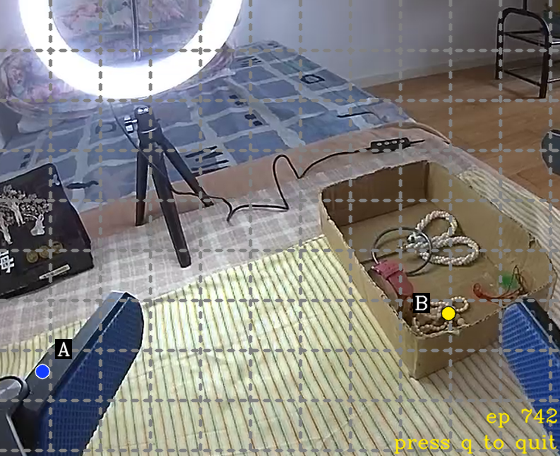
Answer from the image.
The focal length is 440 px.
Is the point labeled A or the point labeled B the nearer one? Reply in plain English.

the point labeled A

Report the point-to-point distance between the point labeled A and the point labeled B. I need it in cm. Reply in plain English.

My estimate is 39.0 centimeters.

